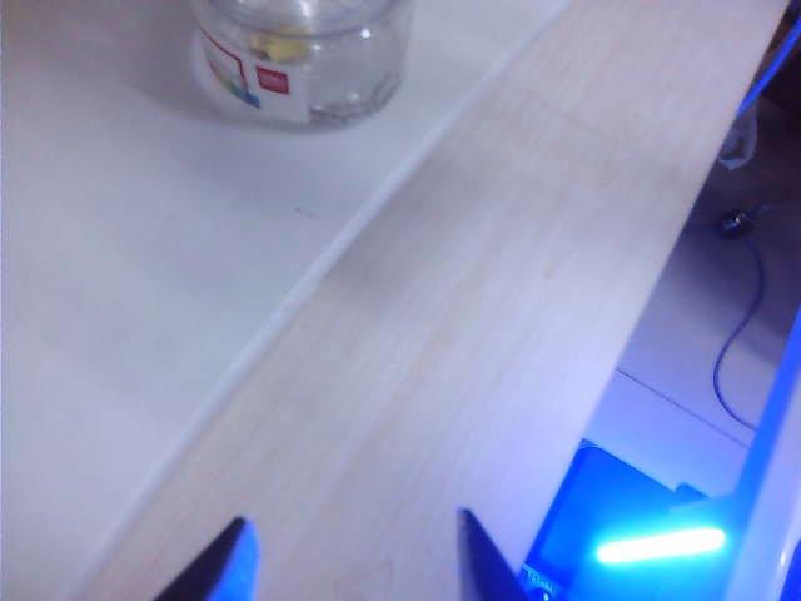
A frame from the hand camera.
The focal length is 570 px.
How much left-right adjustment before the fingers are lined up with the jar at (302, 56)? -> Left 4.0 centimeters.
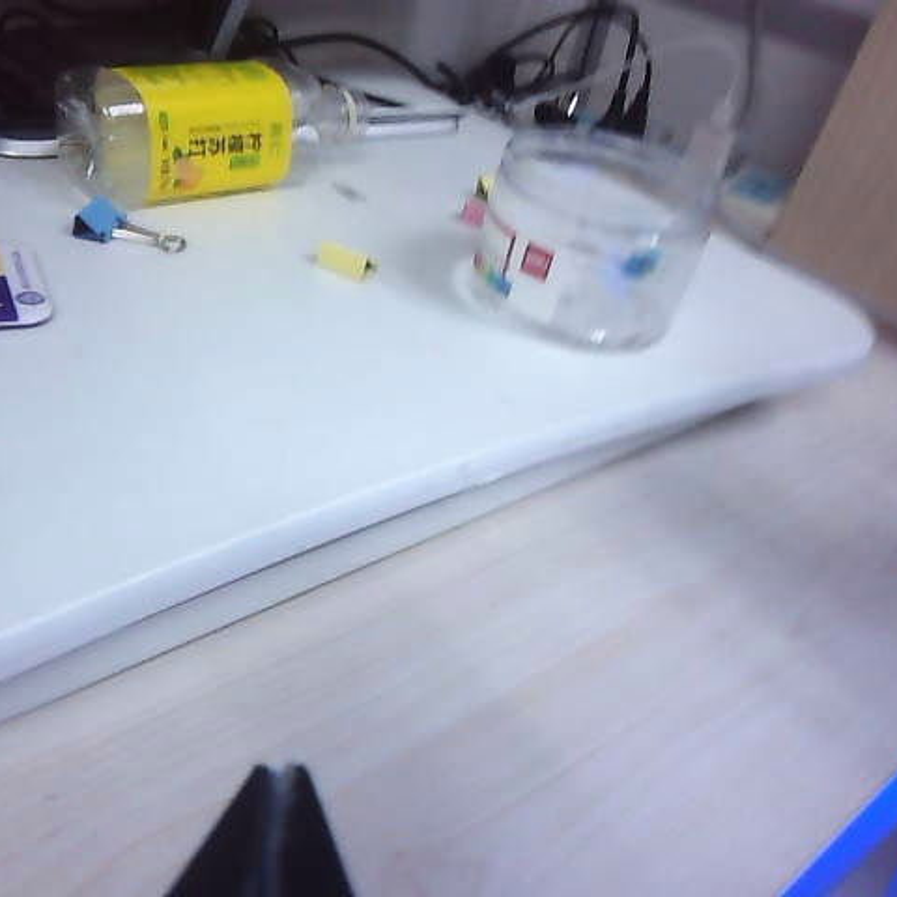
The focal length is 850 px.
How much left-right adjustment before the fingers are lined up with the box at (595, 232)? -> Right 10.2 centimeters.
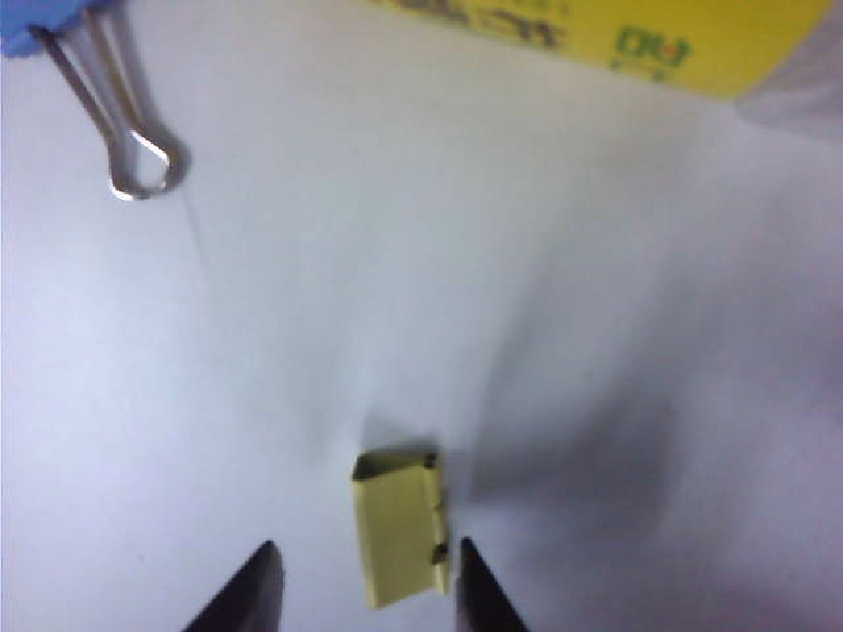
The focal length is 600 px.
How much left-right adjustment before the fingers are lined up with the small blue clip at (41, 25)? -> Left 6.2 centimeters.
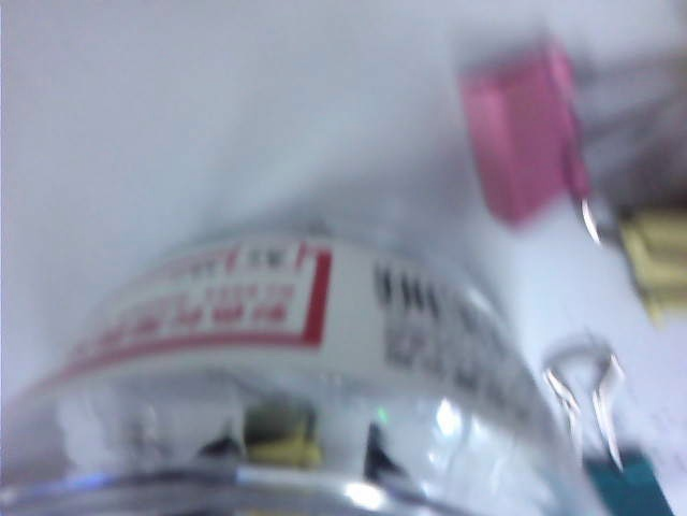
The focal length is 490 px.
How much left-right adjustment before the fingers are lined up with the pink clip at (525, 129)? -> Right 3.7 centimeters.
